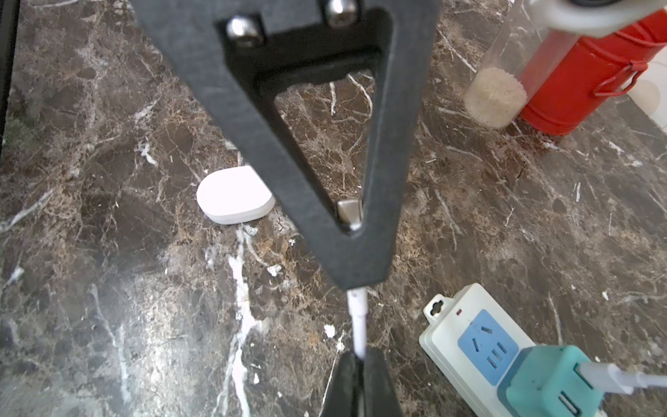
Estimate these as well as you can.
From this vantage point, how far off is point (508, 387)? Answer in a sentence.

It's about 0.177m away.

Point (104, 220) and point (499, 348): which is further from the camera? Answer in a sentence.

I'd go with point (104, 220).

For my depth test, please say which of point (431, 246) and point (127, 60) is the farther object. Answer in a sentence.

Point (127, 60) is the more distant one.

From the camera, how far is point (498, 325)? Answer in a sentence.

The camera is 0.202m from point (498, 325).

